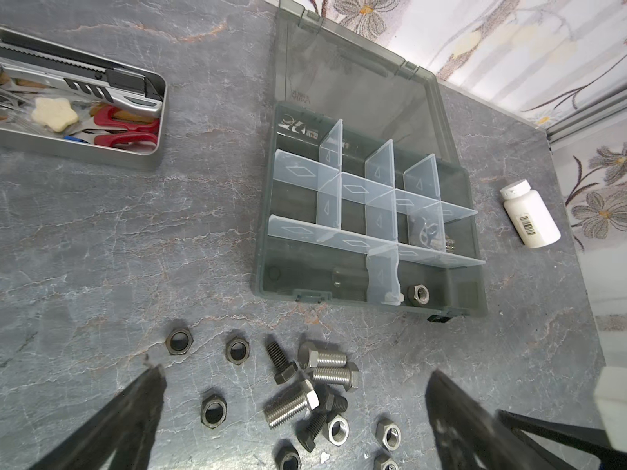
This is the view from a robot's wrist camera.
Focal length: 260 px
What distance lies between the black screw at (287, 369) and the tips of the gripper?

~16.7 cm.

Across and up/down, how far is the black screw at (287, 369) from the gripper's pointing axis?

Left by 0.5 cm and down by 13.1 cm.

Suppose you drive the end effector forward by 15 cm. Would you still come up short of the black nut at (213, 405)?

Nope.

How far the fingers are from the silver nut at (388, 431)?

~27.1 cm.

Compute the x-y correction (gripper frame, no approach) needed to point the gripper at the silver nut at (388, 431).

Right by 10.7 cm and down by 22.7 cm.

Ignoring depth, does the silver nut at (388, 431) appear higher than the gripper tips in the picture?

Nope.

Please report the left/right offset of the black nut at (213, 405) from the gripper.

Left by 6.9 cm.

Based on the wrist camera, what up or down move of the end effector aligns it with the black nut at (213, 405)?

Down by 14.4 cm.

